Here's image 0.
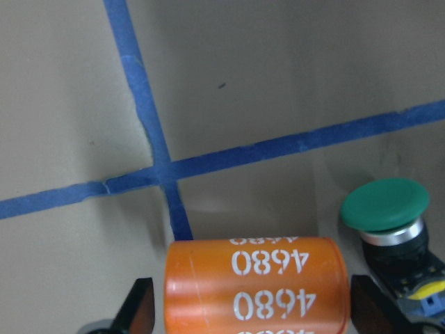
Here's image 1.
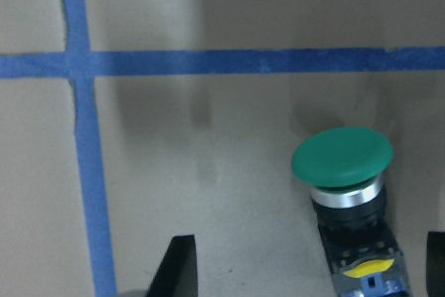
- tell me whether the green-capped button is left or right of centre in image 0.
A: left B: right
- B
